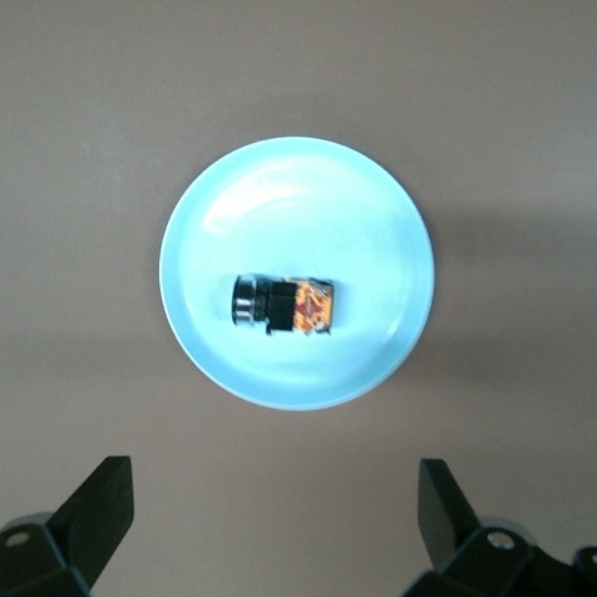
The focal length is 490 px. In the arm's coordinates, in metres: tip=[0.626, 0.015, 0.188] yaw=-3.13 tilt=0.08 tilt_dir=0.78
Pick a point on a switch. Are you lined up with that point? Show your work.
Switch: at (296, 307)
Spot straight below the gripper: (307, 349)
Gap right in the picture ~ -0.005 m
Gap up in the picture ~ 0.035 m
Picture right, in the arm's axes = (cos(yaw), sin(yaw)) = (cos(-3.13), sin(-3.13)) = (-1.000, -0.012)
Picture up, in the arm's axes = (-sin(yaw), cos(yaw)) = (0.012, -1.000)
Move = gap right * picture right + gap up * picture up = -0.005 * (-1.000, -0.012) + 0.035 * (0.012, -1.000) = (0.005, -0.035) m
New position = tip + move = (0.626, 0.015) + (0.005, -0.035) = (0.631, -0.020) m
Distance to move = sqrt(0.005**2 + (-0.035)**2) = 0.035 m
Lined up (within 0.02 m)? 0.035 >= 0.02, so no
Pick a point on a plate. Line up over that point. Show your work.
Plate: at (277, 183)
Spot straight below the gripper: (307, 349)
Gap right in the picture ~ -0.017 m
Gap up in the picture ~ 0.117 m
Picture right, in the arm's axes = (cos(yaw), sin(yaw)) = (cos(-3.13), sin(-3.13)) = (-1.000, -0.012)
Picture up, in the arm's axes = (-sin(yaw), cos(yaw)) = (0.012, -1.000)
Move = gap right * picture right + gap up * picture up = -0.017 * (-1.000, -0.012) + 0.117 * (0.012, -1.000) = (0.018, -0.117) m
New position = tip + move = (0.626, 0.015) + (0.018, -0.117) = (0.644, -0.102) m
Distance to move = sqrt(0.018**2 + (-0.117)**2) = 0.118 m
Lined up to begin with (within 0.02 m)? 0.118 >= 0.02, so no
